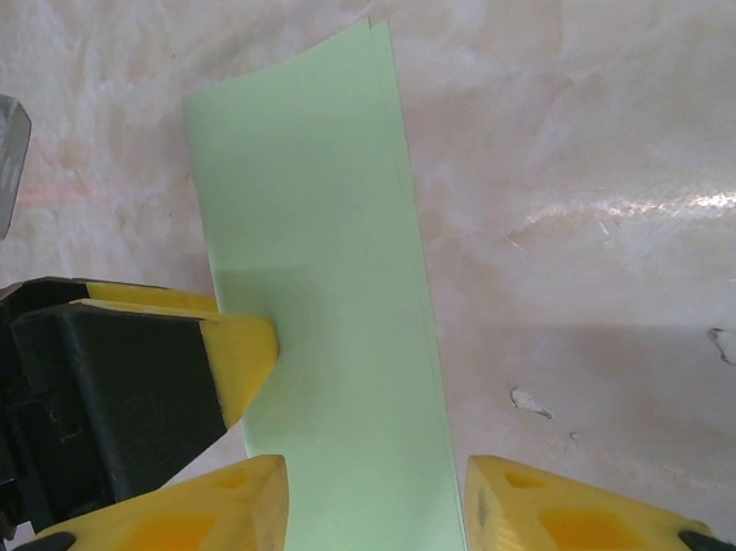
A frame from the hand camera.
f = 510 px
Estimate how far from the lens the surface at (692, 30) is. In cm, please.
It's roughly 9.8 cm from the lens.
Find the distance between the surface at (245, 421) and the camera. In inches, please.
Depth: 9.3 in.
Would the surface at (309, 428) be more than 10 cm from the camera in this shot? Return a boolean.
True
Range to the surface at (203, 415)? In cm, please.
About 15.3 cm from the camera.
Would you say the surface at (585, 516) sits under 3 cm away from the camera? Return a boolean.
False
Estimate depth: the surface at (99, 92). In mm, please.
The camera is 292 mm from the surface at (99, 92).
